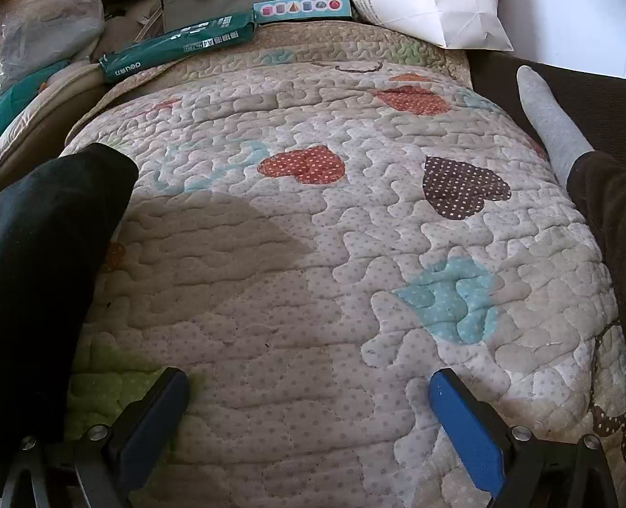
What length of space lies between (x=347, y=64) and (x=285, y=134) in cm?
27.0

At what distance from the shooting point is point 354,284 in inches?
5.47

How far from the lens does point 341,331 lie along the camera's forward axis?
0.397 ft

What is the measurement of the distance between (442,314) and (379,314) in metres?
0.031

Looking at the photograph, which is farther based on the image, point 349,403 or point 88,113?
point 88,113

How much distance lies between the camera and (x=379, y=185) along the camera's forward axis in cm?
19.3

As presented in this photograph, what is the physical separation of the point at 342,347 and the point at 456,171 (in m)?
0.169

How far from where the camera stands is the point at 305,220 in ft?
0.563

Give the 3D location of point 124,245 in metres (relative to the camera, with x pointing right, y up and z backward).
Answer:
(-0.123, 0.009, -0.162)

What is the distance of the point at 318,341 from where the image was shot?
118 mm

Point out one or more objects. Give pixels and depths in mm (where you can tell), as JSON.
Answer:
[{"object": "pants", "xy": [19, 283]}, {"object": "bare quilt", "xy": [314, 254], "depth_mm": 152}]

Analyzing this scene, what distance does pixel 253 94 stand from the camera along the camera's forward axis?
289 millimetres

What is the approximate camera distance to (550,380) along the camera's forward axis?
90mm

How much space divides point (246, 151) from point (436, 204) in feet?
0.510

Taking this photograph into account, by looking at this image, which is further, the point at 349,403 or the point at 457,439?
the point at 349,403

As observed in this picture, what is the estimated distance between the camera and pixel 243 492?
73mm

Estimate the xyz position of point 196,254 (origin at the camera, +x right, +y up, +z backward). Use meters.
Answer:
(-0.065, 0.001, -0.155)

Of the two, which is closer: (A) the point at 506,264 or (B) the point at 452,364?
(B) the point at 452,364
